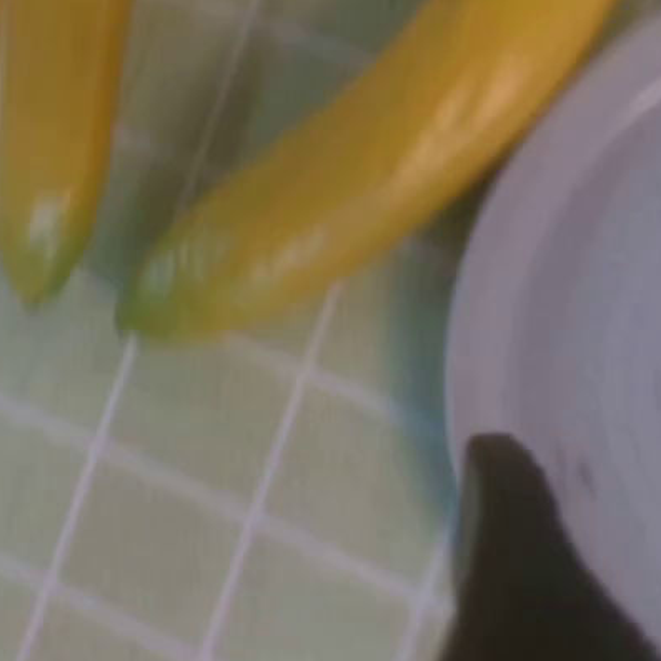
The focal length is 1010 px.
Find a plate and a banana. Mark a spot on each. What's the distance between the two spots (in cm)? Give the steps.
Plate: pixel (633, 332), depth ≈ 25.3 cm
Banana: pixel (413, 132), depth ≈ 23.8 cm
Difference in the image plane ≈ 7.4 cm
Depth difference = 25.3 - 23.8 = 1.5 cm
Total distance = sqrt(difference in the image plane^2 + depth difference^2) = sqrt(7.4^2 + 1.5^2) = 7.6 cm
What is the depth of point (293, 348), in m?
0.275
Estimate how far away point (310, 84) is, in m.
0.279
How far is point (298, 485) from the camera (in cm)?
27.3
